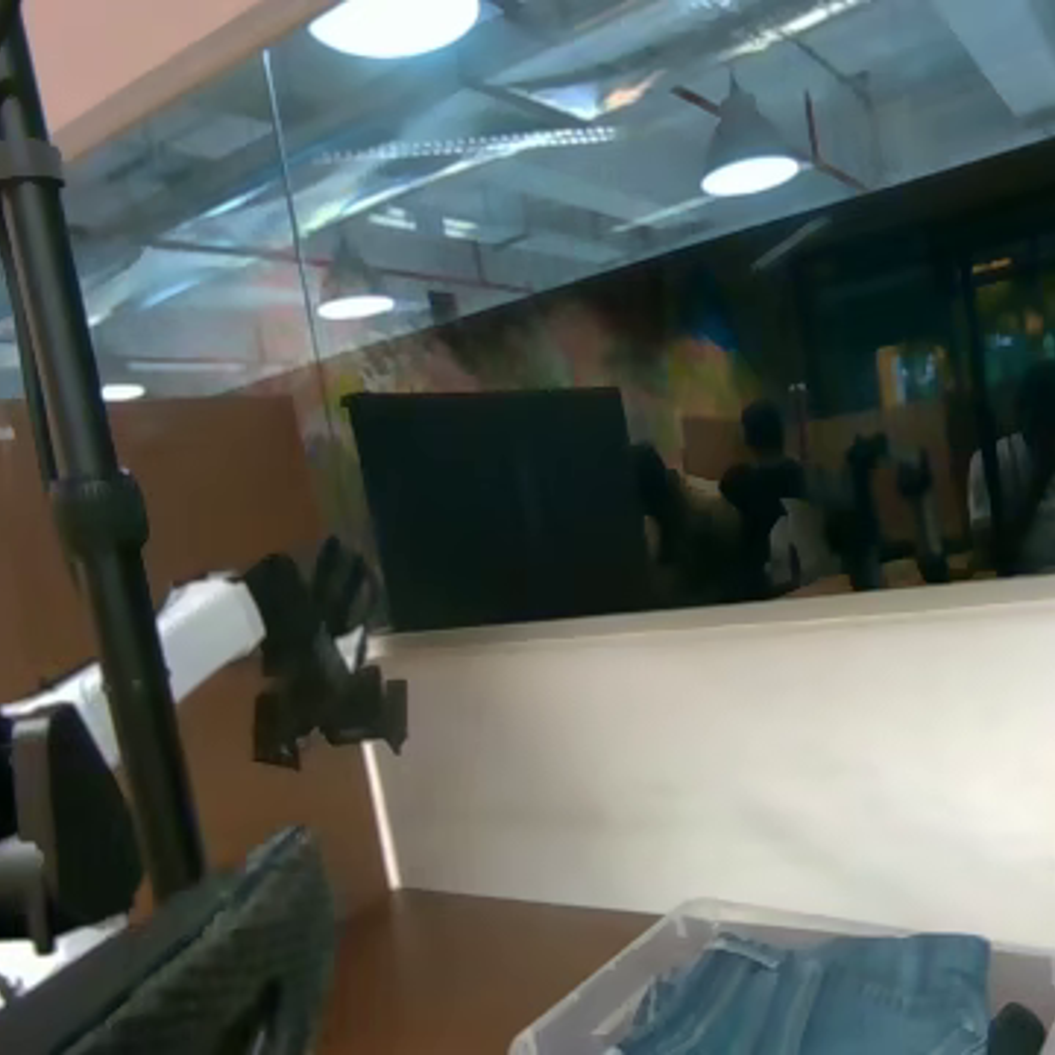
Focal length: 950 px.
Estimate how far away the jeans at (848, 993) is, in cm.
77.0
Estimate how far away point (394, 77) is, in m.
1.343
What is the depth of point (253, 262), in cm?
157.8
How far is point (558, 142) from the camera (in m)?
1.241
